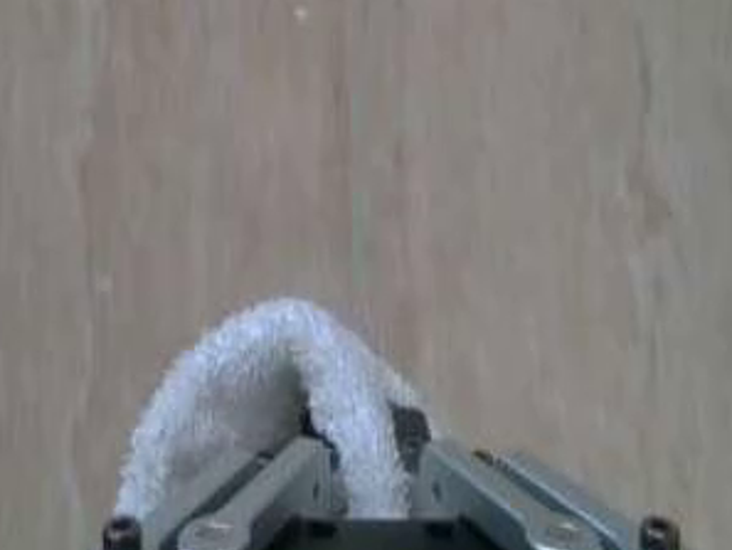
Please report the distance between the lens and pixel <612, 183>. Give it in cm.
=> 30.8
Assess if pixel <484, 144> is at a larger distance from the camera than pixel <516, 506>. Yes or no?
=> Yes
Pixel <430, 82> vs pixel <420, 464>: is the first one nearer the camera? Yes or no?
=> No
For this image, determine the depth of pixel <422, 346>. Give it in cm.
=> 30.6
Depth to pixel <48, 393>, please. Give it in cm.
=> 30.2
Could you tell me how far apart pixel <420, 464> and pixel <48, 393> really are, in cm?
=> 18.2
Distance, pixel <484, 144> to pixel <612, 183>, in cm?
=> 5.0
